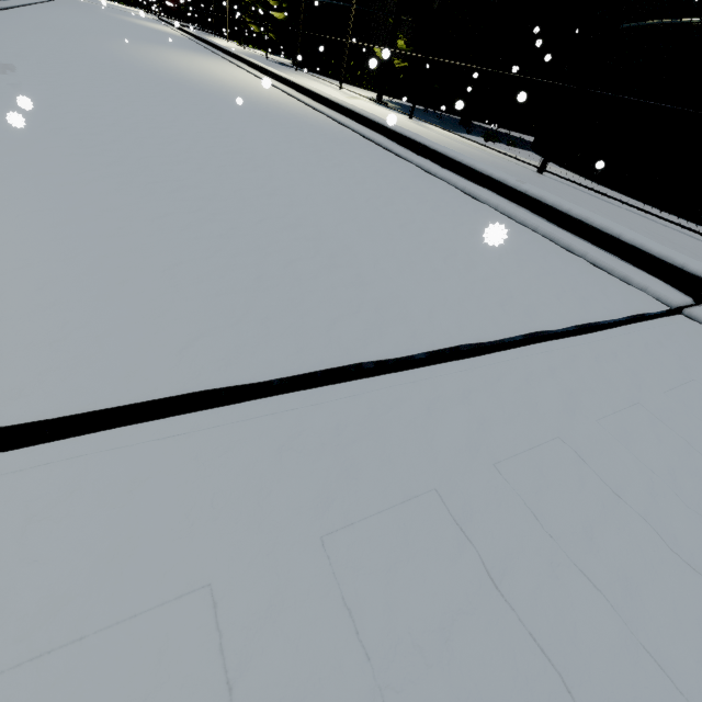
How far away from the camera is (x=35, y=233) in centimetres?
181

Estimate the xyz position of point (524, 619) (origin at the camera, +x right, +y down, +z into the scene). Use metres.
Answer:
(0.46, 0.72, 0.94)

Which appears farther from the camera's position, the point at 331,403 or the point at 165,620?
the point at 331,403

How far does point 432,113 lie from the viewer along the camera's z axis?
15398mm

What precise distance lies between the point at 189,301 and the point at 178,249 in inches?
21.2

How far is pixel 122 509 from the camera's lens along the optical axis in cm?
92

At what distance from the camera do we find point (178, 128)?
406 centimetres

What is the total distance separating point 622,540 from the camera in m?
1.18

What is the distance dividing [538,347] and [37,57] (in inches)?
334

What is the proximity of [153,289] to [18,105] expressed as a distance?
11.6 feet

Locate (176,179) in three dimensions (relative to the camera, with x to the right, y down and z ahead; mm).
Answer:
(-1405, -1378, 2818)

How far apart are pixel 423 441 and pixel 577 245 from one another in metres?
3.53

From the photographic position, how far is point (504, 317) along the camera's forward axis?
2227 millimetres

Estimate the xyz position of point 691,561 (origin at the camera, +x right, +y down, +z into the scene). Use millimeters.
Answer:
(1148, 708, 1183)

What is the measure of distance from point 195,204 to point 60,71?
5024mm

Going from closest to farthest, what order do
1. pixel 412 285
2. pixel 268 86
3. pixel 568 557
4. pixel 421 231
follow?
pixel 568 557, pixel 412 285, pixel 421 231, pixel 268 86

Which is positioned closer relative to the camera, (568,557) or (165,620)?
(165,620)

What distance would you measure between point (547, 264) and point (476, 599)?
3.10 meters

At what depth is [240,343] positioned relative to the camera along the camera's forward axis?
4.94 ft

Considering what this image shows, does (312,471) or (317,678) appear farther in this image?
(312,471)

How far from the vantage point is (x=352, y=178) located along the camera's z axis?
408 cm

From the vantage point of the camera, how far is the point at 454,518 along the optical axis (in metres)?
1.11

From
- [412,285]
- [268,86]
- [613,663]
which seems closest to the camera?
[613,663]
